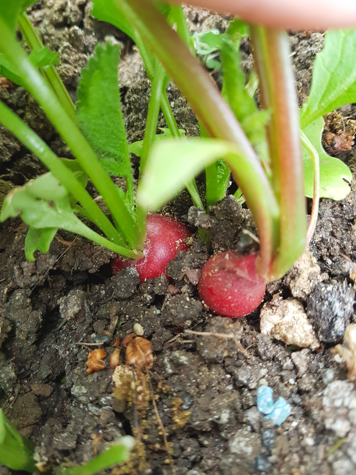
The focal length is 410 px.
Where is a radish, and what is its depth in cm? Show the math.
Position in the image: (156, 247)
Edges: (114, 275), (180, 223)
Size in the image = sqrt((180 - 114)^2 + (275 - 223)^2) = 84 px
Physical size ≈ 3.0 cm
Depth = focal length * physical size / size in the image = 410 * 3.0 / 84 = 14.6 cm
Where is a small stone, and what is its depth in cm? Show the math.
Position in the image: (288, 323)
Edges: (263, 306), (319, 345)
Size in the image = sqrt((319 - 263)^2 + (345 - 306)^2) = 68 px
Physical size ≈ 2.2 cm
Depth = focal length * physical size / size in the image = 410 * 2.2 / 68 = 13.3 cm
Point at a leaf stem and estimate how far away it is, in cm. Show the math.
Position in the image: (282, 142)
Edges: (269, 28), (292, 264)
Size in the image = sqrt((292 - 269)^2 + (264 - 28)^2) = 237 px
Physical size ≈ 5.7 cm
Depth = focal length * physical size / size in the image = 410 * 5.7 / 237 = 9.9 cm
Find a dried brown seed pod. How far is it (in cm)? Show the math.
Position in the image: (138, 351)
Edges: (127, 335), (149, 367)
Size in the image = sqrt((149 - 127)^2 + (367 - 335)^2) = 39 px
Physical size ≈ 1.2 cm
Depth = focal length * physical size / size in the image = 410 * 1.2 / 39 = 12.6 cm
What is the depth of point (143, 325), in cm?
12.8
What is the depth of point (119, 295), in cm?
13.5
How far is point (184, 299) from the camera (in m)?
0.129
